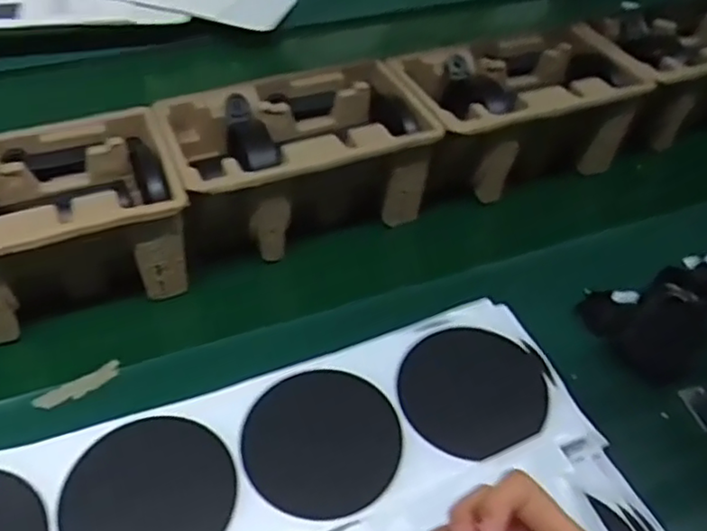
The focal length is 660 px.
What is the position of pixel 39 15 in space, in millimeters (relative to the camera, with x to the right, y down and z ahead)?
(-406, -322, 848)

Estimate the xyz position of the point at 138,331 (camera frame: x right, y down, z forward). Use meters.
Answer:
(-0.185, 0.057, 0.566)

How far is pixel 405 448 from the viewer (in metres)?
0.390

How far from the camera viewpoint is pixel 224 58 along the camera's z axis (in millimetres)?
931

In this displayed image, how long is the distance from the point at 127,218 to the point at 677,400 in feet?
1.400

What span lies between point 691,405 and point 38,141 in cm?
55.6

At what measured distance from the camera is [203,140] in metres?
0.599

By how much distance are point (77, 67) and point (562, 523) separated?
874 millimetres

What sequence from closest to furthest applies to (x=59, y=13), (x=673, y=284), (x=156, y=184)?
1. (x=156, y=184)
2. (x=673, y=284)
3. (x=59, y=13)

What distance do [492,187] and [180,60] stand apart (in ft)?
1.645

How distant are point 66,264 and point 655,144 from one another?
634 mm

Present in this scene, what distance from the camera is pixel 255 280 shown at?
60.3 cm

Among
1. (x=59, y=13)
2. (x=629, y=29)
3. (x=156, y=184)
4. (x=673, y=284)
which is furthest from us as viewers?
(x=59, y=13)

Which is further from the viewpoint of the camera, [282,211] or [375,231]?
[375,231]

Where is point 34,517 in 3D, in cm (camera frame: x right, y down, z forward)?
(-17.0, 13.5, 35.1)

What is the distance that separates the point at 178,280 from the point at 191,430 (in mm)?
186

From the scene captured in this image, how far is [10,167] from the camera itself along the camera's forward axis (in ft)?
1.718

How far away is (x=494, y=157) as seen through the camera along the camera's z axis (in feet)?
2.076

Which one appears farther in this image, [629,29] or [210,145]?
[629,29]

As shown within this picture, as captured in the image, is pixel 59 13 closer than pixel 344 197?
No

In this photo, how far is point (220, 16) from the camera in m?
0.865

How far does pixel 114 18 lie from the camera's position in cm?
87.4

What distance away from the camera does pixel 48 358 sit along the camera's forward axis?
1.860 ft
